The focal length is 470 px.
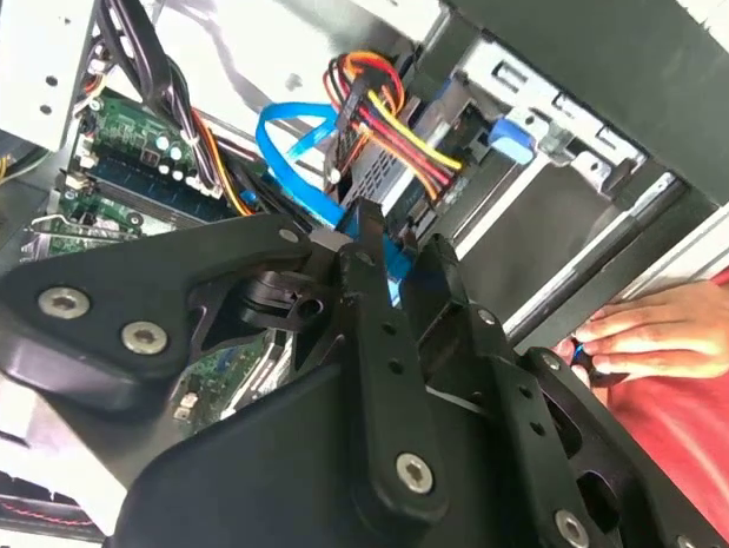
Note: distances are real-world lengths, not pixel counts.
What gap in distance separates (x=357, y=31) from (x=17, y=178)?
0.258 m

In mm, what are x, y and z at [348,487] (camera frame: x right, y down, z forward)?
(-2, 31, 69)

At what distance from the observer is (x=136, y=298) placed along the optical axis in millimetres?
76

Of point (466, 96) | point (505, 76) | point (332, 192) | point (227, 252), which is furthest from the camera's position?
point (332, 192)

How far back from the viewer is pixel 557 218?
0.239m

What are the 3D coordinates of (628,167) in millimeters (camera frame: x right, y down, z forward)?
(101, -41, 176)

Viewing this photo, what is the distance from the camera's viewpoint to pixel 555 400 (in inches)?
4.70

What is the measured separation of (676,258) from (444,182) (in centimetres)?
37.4

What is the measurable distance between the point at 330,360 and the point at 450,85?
143 mm

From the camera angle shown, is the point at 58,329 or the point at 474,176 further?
the point at 474,176

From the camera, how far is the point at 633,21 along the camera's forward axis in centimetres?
13.6

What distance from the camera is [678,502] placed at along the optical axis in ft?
0.308

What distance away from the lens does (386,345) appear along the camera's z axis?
0.088 m

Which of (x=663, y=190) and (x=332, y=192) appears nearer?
(x=663, y=190)

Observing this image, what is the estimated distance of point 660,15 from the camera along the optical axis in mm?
135

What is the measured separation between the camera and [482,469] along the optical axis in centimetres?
8.3

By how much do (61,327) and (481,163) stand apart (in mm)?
156

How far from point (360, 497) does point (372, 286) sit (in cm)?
5.2

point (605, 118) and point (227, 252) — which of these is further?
point (605, 118)

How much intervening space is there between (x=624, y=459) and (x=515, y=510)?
43mm

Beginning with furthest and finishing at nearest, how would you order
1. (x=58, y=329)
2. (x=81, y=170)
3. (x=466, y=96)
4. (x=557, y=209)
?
(x=81, y=170) > (x=557, y=209) > (x=466, y=96) > (x=58, y=329)

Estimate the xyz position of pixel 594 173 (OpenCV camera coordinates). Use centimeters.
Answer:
(9.2, -4.0, 18.5)

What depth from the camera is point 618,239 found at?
7.63 inches
